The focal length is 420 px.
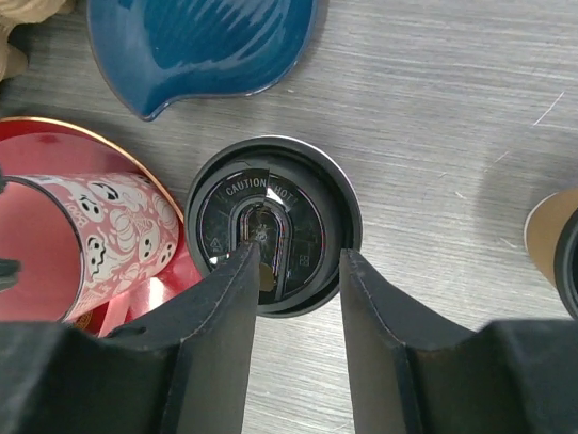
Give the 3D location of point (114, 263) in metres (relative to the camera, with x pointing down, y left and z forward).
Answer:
(0.027, 0.100, 0.244)

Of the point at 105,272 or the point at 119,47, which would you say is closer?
the point at 105,272

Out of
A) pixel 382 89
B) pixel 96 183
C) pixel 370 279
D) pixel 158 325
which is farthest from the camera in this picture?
pixel 382 89

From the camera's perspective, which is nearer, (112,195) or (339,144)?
(112,195)

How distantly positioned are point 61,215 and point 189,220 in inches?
2.75

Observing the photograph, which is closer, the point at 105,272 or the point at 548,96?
the point at 105,272

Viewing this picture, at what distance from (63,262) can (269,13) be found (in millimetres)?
206

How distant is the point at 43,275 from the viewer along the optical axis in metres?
0.23

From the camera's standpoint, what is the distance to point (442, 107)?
286 millimetres

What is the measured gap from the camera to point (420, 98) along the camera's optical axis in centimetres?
28.8

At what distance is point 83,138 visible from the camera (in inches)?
13.29

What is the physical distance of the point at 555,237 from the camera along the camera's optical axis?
0.686ft

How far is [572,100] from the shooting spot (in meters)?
0.27

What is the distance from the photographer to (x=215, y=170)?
0.20 meters

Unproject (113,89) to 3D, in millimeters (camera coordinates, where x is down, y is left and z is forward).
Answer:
(-91, 124, 298)

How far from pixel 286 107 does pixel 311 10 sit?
6.9 centimetres

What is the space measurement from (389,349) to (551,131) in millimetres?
279

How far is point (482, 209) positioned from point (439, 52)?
0.373 feet

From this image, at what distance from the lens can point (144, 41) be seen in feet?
1.00

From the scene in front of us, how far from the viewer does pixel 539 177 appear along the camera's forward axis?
0.918ft

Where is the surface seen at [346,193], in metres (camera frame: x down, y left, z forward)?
(-0.011, -0.026, 0.190)

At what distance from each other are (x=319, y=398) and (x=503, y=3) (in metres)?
0.32

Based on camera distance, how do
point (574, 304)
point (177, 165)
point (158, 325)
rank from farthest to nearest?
point (177, 165) > point (574, 304) > point (158, 325)
